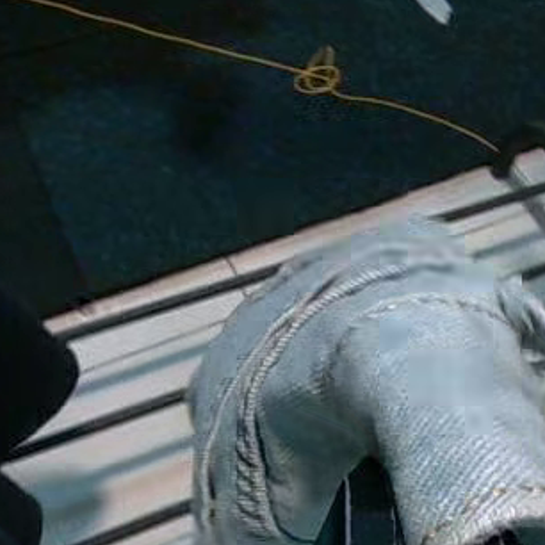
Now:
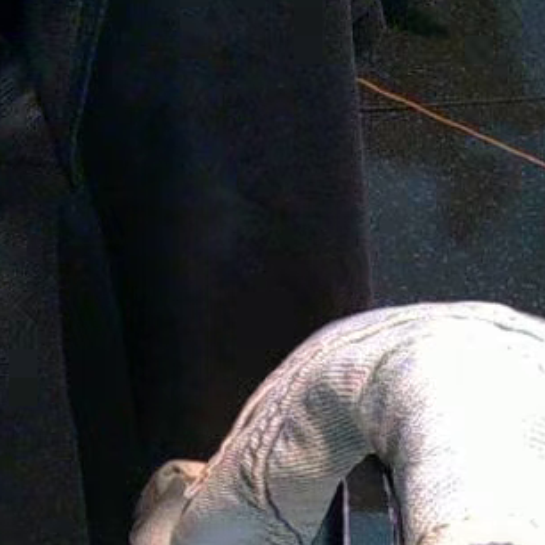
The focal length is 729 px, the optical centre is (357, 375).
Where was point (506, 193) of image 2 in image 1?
[239, 99]
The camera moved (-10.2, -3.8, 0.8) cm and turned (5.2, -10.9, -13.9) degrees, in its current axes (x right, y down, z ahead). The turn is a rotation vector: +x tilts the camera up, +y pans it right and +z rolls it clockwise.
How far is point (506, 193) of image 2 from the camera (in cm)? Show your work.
Same point in image 1: (239, 99)
Lens distortion: small
Without the rotation = (239, 99) rotated by (-5.2, 10.9, 13.9) degrees = (438, 170)
Parallax in x = 438 − 506 = -68 px
Pixels from centre = 438 − 357 = 81 px
Depth = (focal length × move right − pixels from centre × move ahead) / parallax = (729 × (-10.2) − 81 × 0.8) / (-68) = (-7435.8 − 64.8) / (-68) = -7500.6 / (-68) = 110.3 cm
